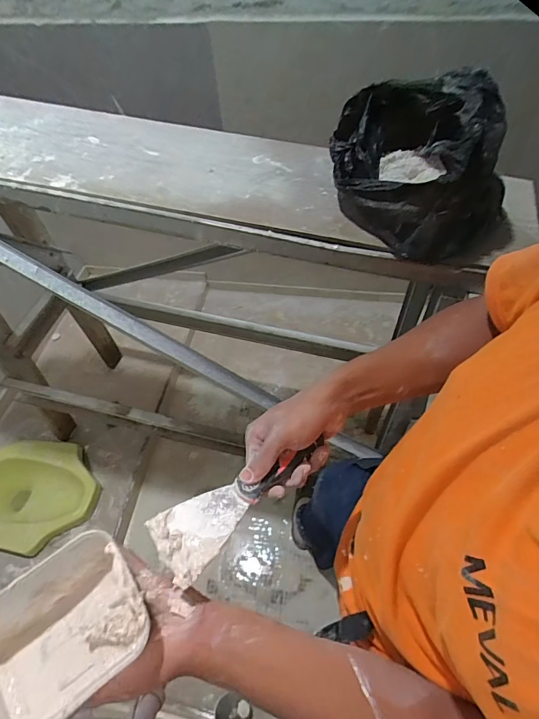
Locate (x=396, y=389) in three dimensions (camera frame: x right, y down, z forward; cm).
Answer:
(14.0, 3.3, 45.4)

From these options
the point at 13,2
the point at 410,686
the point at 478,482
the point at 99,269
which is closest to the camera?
the point at 478,482

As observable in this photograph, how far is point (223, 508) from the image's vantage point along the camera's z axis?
41.1 centimetres

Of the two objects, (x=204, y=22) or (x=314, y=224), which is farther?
(x=204, y=22)

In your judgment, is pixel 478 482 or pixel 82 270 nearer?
pixel 478 482

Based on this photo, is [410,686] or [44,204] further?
[44,204]

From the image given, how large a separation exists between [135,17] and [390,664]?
1.647 meters

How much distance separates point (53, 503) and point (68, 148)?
116.6 centimetres

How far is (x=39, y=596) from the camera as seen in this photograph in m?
0.386

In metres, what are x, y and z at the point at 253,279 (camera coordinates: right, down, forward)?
(-0.075, -0.382, 1.953)

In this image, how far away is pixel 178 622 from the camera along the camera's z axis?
379 millimetres

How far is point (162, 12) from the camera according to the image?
4.056 feet

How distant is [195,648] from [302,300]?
1.697 metres

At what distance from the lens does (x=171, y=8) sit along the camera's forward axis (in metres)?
1.233

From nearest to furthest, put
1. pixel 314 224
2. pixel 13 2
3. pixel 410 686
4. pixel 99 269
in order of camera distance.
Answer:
pixel 410 686 → pixel 314 224 → pixel 13 2 → pixel 99 269

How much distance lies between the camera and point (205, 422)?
1.607 m

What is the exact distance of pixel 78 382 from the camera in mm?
1629

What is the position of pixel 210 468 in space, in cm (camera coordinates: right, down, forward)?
(-21.4, 39.9, 150.0)

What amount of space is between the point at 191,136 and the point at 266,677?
0.729 metres

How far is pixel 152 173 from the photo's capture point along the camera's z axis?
2.069 ft

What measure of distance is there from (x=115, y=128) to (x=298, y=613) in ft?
4.364

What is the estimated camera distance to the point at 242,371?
172.9cm

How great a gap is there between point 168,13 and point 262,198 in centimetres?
106.3
